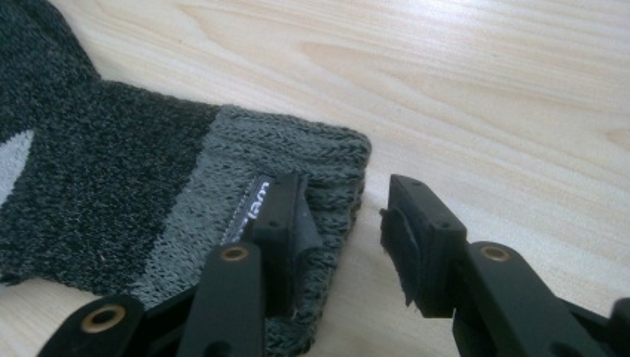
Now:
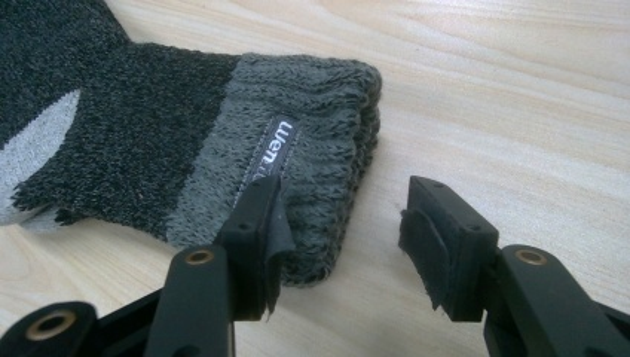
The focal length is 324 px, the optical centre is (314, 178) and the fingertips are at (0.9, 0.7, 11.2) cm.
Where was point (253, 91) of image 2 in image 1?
[235, 150]
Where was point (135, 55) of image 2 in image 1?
[100, 96]
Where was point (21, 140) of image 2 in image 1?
out of view
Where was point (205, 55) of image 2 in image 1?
[180, 103]
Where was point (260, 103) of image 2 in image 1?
[242, 162]
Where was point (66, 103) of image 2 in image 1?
[16, 145]
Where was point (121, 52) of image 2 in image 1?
[83, 90]
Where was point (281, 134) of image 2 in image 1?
[263, 195]
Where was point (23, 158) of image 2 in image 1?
out of view
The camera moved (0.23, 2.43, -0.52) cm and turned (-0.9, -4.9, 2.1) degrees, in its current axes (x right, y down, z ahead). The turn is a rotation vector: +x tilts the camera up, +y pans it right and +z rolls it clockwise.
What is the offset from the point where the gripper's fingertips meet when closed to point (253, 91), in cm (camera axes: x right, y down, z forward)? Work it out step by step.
Same point in image 1: (235, 150)
Lens distortion: small
With the camera's turn undone = (235, 150) rotated by (0.9, 4.9, -2.1) degrees = (263, 148)
Disparity in y = 148 - 91 = 57 px
Pixels from centre = 148 - 178 = -30 px
Depth = (focal length * move down - pixels from centre * move ahead) / disparity = (324 * 2.43 - (-30) * (-0.52)) / 57 = (787.32 - 15.6) / 57 = 771.72 / 57 = 13.5 cm
Right of the camera = (x - centre x) * depth / focal length = (253 - 314) * 13.5 / 324 = -2.5 cm
Down from the camera = (y - centre y) * depth / focal length = (91 - 178) * 13.5 / 324 = -3.6 cm
Offset = (right, down, depth) - fingertips = (-2.5, -3.6, 13.5) - (0.9, 0.7, 11.2) = (-3.4, -4.3, 2.3) cm
Between the fingers? no
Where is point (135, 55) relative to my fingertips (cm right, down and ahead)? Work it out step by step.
Same point in image 1: (100, 96)
Lens distortion: small
With the camera's turn undone = (100, 96) rotated by (0.9, 4.9, -2.1) degrees = (134, 102)
Disparity in y = 102 - 55 = 47 px
Pixels from centre = 102 - 178 = -76 px
Depth = (focal length * move down - pixels from centre * move ahead) / disparity = (324 * 2.43 - (-76) * (-0.52)) / 47 = (787.32 - 39.52) / 47 = 747.8 / 47 = 15.9 cm
Right of the camera = (x - centre x) * depth / focal length = (135 - 314) * 15.9 / 324 = -8.8 cm
Down from the camera = (y - centre y) * depth / focal length = (55 - 178) * 15.9 / 324 = -6.0 cm
Offset = (right, down, depth) - fingertips = (-8.8, -6.0, 15.9) - (0.9, 0.7, 11.2) = (-9.7, -6.7, 4.7) cm
Between the fingers? no
